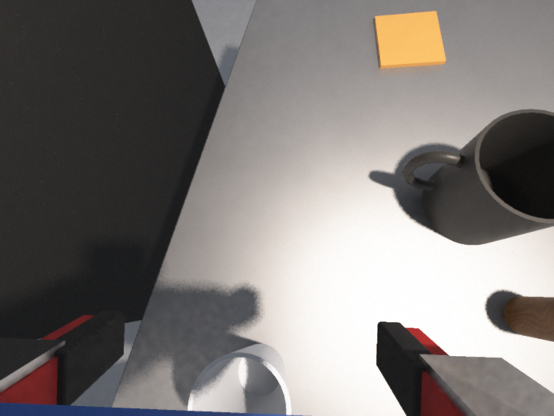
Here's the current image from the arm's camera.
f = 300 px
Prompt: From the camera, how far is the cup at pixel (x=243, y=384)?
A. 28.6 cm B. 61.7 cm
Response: A

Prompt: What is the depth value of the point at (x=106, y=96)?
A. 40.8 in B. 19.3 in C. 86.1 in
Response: B

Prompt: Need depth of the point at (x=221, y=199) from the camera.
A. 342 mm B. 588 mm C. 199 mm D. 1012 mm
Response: A

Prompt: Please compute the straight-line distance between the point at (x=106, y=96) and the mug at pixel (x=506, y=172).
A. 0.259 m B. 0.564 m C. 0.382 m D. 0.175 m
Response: B

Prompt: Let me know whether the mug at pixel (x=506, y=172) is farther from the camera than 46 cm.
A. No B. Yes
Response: A

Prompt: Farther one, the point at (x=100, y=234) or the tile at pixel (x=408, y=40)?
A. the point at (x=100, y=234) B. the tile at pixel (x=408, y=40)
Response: A

